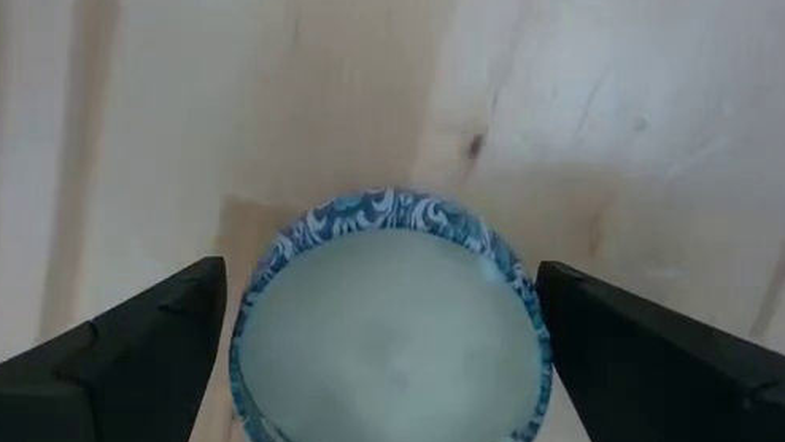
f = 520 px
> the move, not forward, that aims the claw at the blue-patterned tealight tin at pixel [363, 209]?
You'd go 0.4 centimeters left and 1.0 centimeters up.
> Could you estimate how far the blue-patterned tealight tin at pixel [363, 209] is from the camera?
Roughly 11.9 centimeters.
